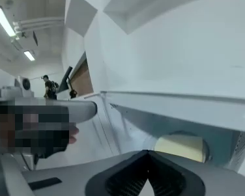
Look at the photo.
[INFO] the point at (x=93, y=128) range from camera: 25.7cm
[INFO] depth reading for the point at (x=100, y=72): 66.1cm
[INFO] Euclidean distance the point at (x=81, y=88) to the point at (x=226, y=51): 239.1cm
